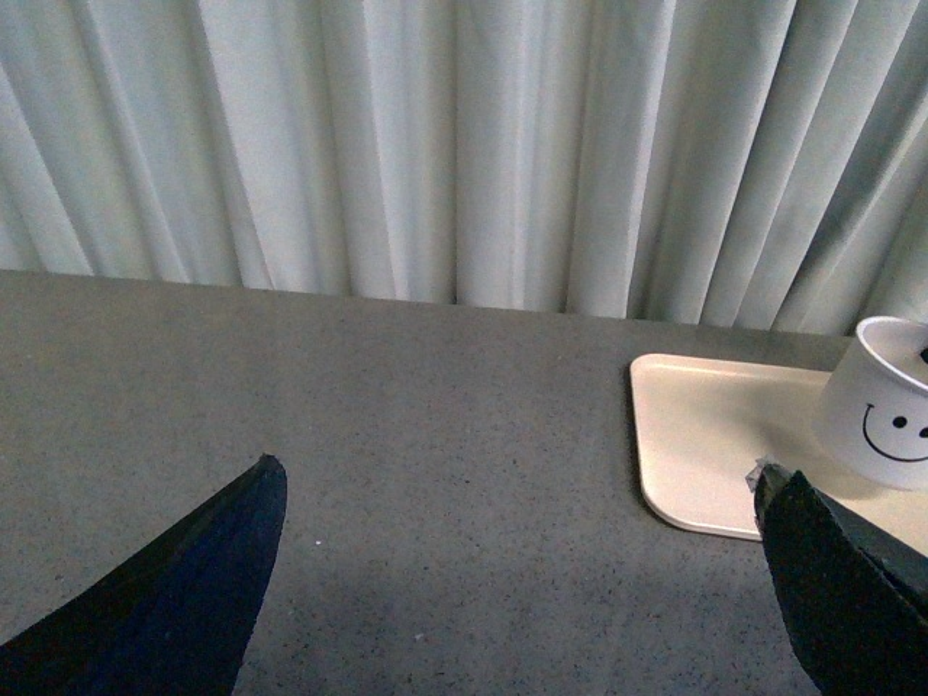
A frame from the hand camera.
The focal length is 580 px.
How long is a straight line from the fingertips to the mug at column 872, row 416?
It measures 369 millimetres.

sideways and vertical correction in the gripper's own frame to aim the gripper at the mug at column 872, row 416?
It's 255 millimetres to the right and 149 millimetres down.

